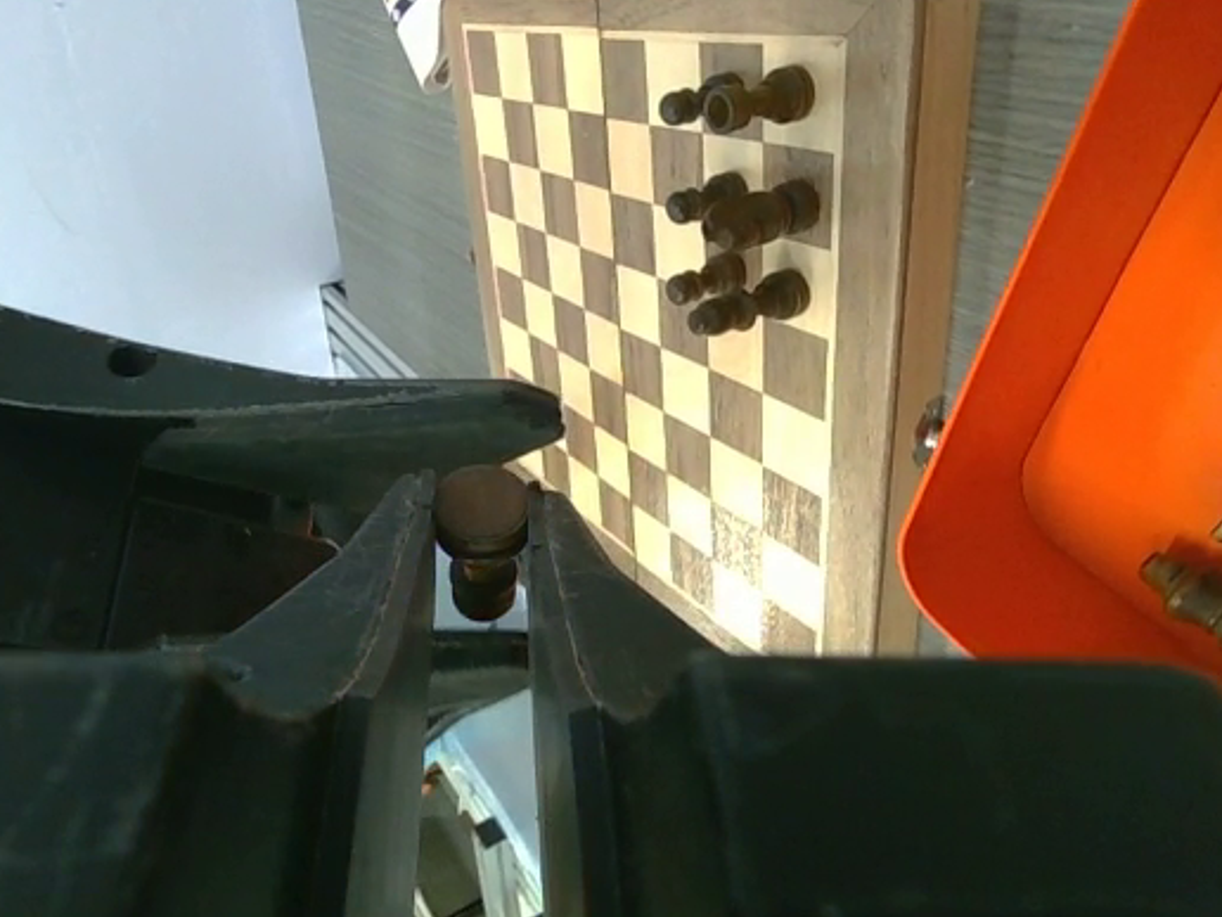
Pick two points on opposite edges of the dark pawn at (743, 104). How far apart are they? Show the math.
True size ≈ 3.5 cm
Endpoints: (701, 115), (814, 87)
Apparent size = √((814 - 701)² + (115 - 87)²) = 116 px
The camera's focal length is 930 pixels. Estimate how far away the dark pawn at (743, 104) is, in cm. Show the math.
Distance = focal length × true size / apparent size = 930 × 3.5 / 116 = 28.1 cm
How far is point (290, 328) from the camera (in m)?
0.917
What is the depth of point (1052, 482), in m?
0.270
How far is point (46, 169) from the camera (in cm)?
75.3
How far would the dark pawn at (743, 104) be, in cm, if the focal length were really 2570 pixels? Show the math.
Distance = focal length × true size / apparent size = 2570 × 3.5 / 116 = 77.5 cm
